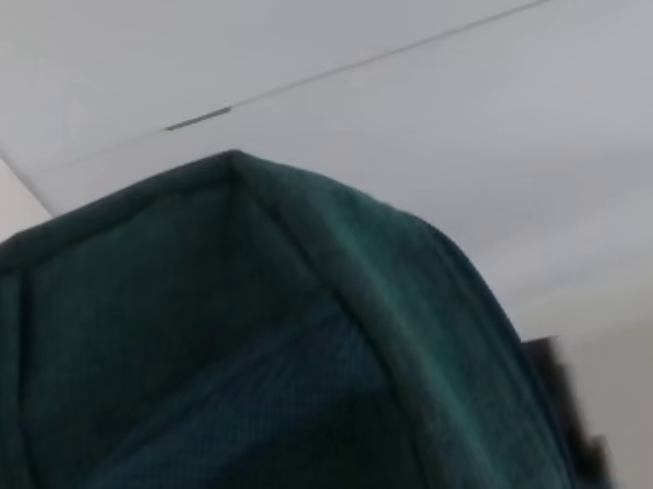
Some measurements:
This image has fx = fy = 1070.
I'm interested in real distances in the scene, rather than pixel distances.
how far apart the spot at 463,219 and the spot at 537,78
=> 0.257 m
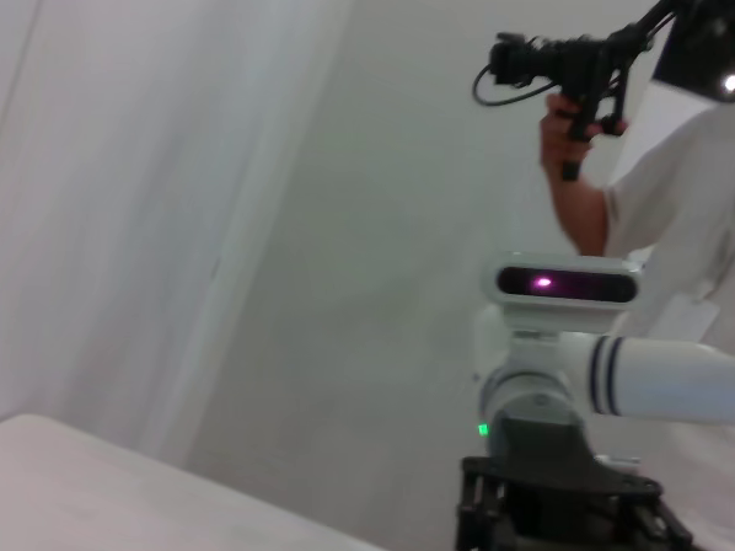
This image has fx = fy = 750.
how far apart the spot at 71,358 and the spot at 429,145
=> 1.029 m
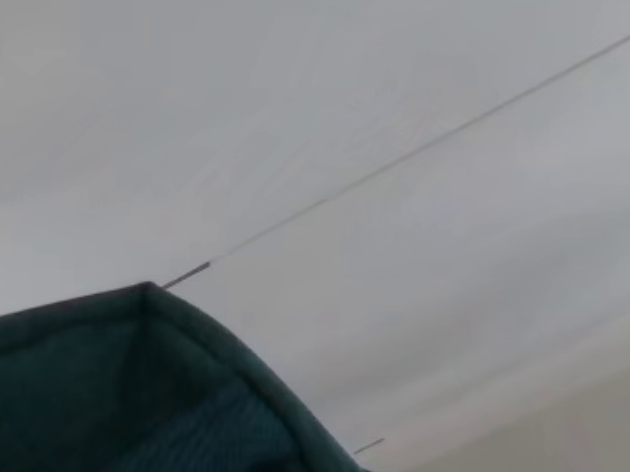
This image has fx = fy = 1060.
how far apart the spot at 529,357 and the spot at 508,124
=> 0.670 m
